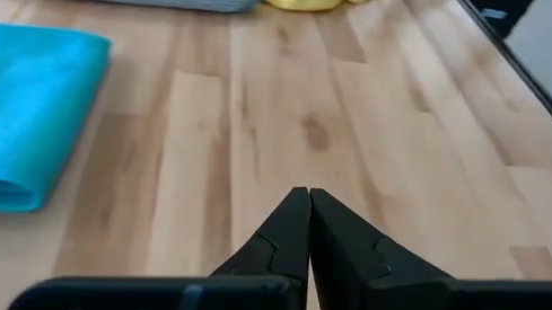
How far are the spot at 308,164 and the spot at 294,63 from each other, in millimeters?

~116 millimeters

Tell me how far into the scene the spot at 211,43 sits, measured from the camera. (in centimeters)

I'd estimate 32.7 centimeters.

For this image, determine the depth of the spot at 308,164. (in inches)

I'd say 10.1 inches.

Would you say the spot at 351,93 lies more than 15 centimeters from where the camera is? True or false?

true

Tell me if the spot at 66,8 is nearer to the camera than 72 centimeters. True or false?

true

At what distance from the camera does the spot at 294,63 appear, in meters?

0.330 meters from the camera.

